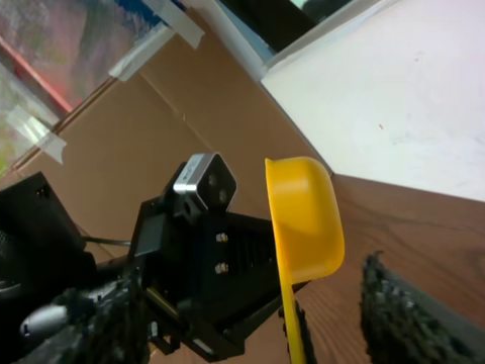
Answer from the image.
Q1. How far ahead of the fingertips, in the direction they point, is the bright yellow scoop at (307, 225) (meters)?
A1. 0.048 m.

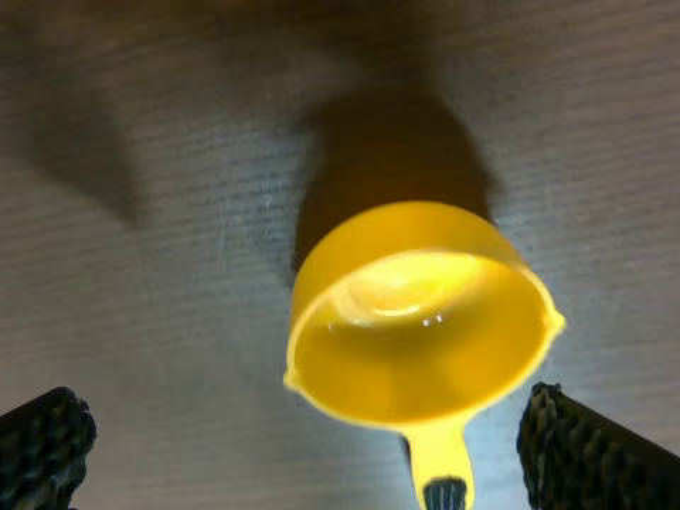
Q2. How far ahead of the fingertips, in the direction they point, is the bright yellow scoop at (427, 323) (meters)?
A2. 0.051 m.

